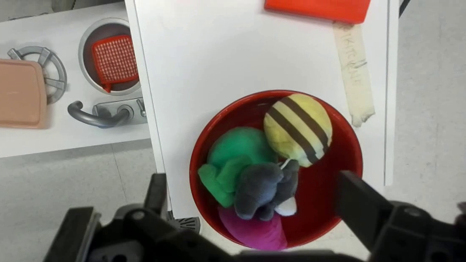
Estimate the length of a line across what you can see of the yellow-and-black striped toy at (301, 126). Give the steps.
Physical size ~ 5.1 cm
Opposite edges: (276, 152), (322, 106)
Size in pixels = sqrt((322 - 276)**2 + (152 - 106)**2) = 65 px
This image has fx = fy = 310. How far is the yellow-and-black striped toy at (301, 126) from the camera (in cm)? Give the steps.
Distance = focal length * physical size / size in pixels = 310 * 5.1 / 65 = 24.3 cm
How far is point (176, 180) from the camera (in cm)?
35.9
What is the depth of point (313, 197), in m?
0.327
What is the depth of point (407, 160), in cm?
115.6
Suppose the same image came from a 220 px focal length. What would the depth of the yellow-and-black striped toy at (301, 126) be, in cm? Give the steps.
Distance = focal length * physical size / size in pixels = 220 * 5.1 / 65 = 17.3 cm
